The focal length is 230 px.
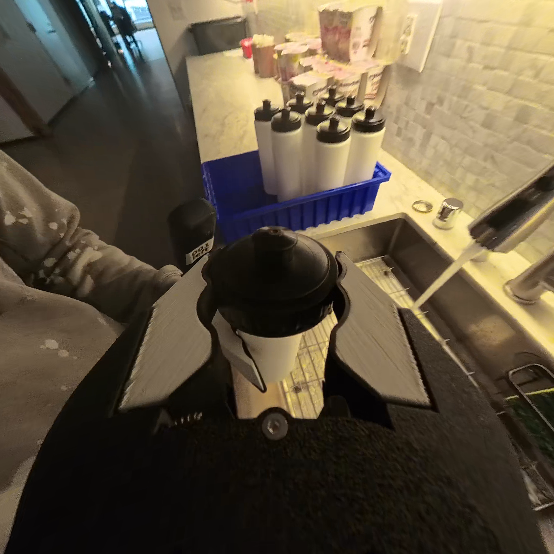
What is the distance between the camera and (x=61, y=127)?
382.2 cm

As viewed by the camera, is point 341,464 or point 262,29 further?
point 262,29

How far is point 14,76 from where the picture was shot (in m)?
3.394

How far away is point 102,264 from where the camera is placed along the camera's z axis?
1.074 ft

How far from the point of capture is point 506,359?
43.6 centimetres

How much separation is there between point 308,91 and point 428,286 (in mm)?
603

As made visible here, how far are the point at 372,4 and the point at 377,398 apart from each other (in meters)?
1.044

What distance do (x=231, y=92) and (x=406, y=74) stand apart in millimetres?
1095

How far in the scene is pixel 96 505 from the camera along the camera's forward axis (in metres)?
0.041

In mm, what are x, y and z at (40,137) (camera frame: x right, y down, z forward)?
(-3683, -2180, 3625)

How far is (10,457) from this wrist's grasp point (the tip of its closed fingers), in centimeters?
23.4

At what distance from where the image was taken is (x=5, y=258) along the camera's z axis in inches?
10.74

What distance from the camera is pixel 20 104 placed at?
331.5cm

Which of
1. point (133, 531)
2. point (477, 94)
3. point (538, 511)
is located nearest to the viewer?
point (133, 531)

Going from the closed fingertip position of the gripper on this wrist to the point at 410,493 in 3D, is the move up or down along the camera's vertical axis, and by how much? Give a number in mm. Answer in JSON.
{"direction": "down", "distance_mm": 54}

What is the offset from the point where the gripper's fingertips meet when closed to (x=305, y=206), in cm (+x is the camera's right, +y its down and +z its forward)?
(6.4, -14.6, 37.4)

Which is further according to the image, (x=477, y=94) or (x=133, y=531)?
(x=477, y=94)

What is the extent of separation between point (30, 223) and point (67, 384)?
203 mm

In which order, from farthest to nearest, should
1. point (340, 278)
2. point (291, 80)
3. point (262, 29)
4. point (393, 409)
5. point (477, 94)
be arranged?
point (262, 29) → point (291, 80) → point (477, 94) → point (340, 278) → point (393, 409)

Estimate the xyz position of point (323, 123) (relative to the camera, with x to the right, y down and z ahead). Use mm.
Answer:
(93, -305, 462)

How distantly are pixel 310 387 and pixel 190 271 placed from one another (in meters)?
0.498

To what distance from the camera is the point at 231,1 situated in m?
2.117

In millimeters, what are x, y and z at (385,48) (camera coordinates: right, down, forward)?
(310, -648, 660)

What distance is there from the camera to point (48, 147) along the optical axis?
3393 mm

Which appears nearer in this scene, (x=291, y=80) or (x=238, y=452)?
(x=238, y=452)

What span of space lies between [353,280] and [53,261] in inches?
14.88

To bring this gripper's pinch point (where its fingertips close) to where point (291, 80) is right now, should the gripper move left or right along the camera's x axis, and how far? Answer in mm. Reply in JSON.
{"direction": "right", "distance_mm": 42}
